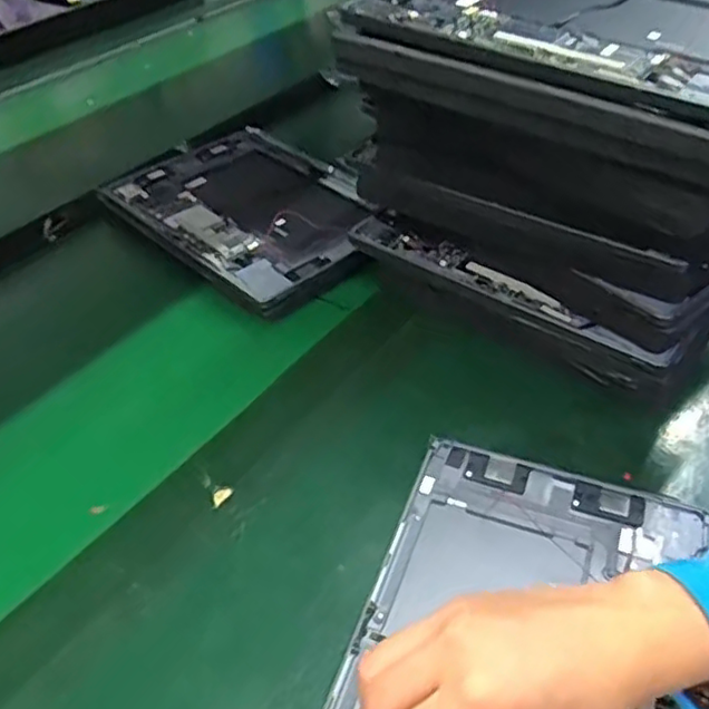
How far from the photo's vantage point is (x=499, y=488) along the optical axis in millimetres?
406

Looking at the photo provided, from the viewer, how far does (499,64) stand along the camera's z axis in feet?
1.210

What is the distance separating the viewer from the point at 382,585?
364 millimetres

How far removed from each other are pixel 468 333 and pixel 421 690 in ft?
0.930

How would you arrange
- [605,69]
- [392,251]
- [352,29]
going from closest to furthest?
[605,69]
[352,29]
[392,251]

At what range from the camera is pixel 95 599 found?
384mm

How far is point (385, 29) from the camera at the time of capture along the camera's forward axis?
1.319 feet

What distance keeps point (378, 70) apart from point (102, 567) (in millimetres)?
328

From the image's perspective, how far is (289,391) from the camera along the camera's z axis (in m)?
0.507

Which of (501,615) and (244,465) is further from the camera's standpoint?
(244,465)

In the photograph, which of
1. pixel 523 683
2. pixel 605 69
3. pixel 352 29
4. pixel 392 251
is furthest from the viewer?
pixel 392 251

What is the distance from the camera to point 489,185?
1.471 ft

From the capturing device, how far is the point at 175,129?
1.343m

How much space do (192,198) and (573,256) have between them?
1.192 feet

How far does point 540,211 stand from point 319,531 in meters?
0.243

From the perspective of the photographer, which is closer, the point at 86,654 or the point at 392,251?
the point at 86,654

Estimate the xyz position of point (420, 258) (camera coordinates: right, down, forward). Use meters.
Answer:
(0.050, -0.072, 0.511)

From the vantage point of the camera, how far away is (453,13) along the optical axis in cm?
42.2

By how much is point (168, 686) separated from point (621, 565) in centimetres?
24.5

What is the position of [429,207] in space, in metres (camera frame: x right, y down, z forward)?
(0.055, -0.106, 0.498)

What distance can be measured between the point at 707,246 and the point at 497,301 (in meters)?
0.138

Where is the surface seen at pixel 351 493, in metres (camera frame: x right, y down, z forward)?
(-0.001, 0.087, 0.431)
